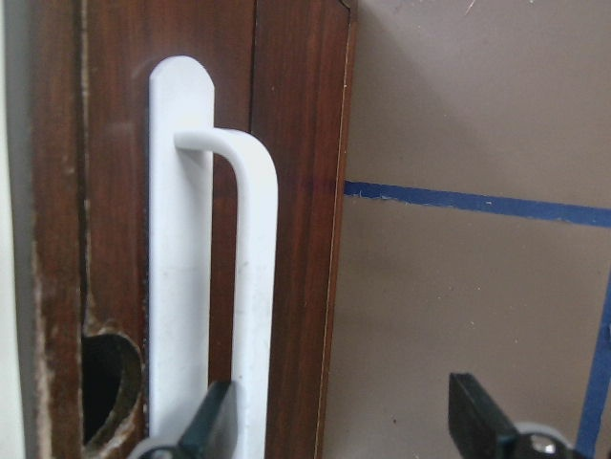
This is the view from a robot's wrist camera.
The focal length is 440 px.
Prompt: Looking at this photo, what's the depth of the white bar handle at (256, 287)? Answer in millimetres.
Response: 134 millimetres.

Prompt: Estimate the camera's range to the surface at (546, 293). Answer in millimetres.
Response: It's roughly 249 millimetres from the lens.

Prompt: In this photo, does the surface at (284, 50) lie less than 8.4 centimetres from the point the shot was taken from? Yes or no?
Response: no

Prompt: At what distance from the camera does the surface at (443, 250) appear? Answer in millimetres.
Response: Approximately 271 millimetres.

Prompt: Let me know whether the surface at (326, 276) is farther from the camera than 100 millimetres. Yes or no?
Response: yes

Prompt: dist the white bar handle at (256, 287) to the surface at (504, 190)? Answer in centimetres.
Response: Straight line: 17.8 centimetres.

